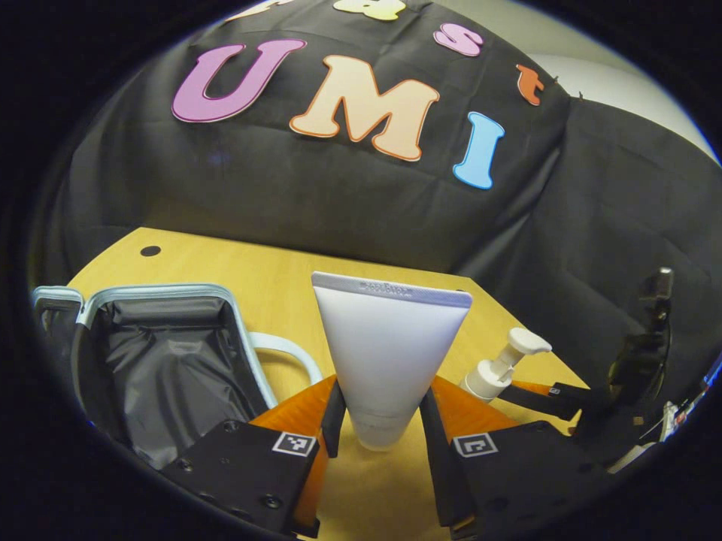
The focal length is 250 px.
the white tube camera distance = 8 cm
